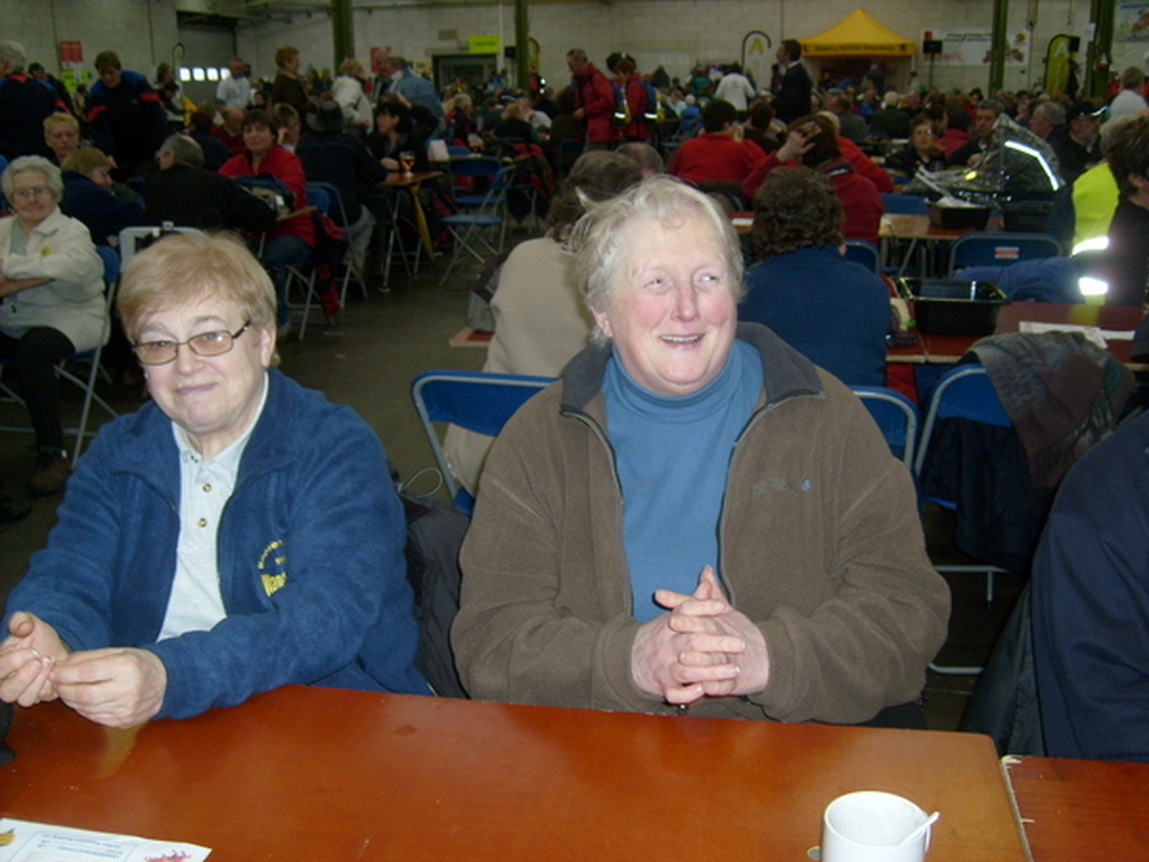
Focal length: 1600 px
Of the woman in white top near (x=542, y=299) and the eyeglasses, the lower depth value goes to the eyeglasses.
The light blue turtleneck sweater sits 2.13 m from the camera.
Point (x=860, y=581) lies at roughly 2.04 m from the camera.
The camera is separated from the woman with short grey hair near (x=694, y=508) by 2.11 m.
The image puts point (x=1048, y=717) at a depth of 1.94 m.
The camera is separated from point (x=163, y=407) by 2.13 m.
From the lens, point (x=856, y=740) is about 1.75 m away.
